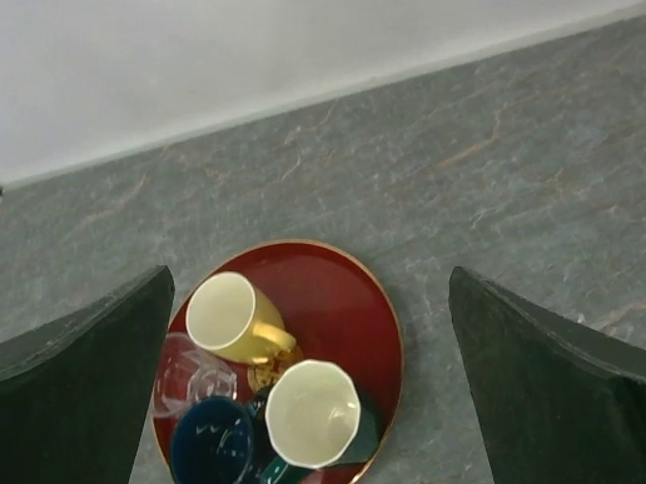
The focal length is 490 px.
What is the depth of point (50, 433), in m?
0.081
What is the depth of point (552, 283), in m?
0.498
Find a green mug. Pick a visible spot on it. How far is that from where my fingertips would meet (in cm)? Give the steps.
Where the fingertips would meet: at (309, 276), depth ≈ 14.9 cm
Green mug: at (322, 422), depth ≈ 39.9 cm
Forward = object depth - fingertip depth = 39.9 - 14.9 = 25.0 cm
Right of the fingertips ≈ 0.7 cm
Down from the fingertips ≈ 15.5 cm
Straight-line distance = √(forward² + right² + down²) = √(25.0² + 0.7² + 15.5²) = 29.4 cm
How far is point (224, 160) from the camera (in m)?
0.762
